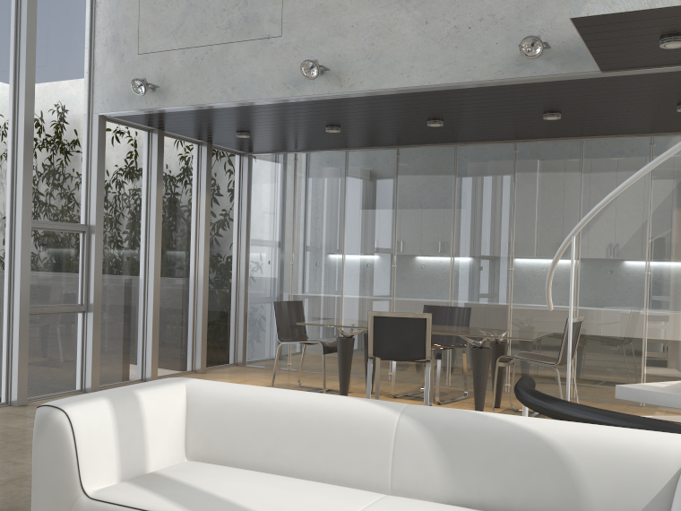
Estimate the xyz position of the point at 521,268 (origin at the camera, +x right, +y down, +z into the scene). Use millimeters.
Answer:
(1922, 141, 8559)

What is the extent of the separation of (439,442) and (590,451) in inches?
22.3

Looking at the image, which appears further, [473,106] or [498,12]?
[473,106]

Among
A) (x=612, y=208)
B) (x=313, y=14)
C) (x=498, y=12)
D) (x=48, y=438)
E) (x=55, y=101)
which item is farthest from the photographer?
(x=612, y=208)

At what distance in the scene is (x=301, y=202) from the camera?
9.70 metres

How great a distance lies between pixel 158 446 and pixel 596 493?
1819 millimetres

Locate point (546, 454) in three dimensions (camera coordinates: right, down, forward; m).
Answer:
(0.76, 0.74, 2.98)

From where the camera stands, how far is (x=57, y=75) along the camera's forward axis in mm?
7230

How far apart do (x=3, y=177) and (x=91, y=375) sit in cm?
207

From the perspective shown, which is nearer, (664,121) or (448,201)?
(664,121)

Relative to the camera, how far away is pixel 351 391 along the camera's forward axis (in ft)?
27.2

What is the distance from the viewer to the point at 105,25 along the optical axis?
7.55 meters

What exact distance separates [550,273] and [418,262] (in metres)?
4.86

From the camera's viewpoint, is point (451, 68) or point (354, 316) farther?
point (354, 316)

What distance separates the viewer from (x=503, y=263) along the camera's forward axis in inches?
340

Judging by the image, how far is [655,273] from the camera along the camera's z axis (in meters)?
8.01

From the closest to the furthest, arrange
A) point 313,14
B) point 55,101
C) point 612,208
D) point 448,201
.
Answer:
point 313,14, point 55,101, point 612,208, point 448,201

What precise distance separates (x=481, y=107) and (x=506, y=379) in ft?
10.3

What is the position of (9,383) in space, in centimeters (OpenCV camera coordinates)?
(-287, 111, 672)

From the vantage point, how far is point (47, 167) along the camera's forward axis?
712 cm

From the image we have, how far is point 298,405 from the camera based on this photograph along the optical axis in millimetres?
3460

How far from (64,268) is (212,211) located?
8.34 ft

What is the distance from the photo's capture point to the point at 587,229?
27.3ft
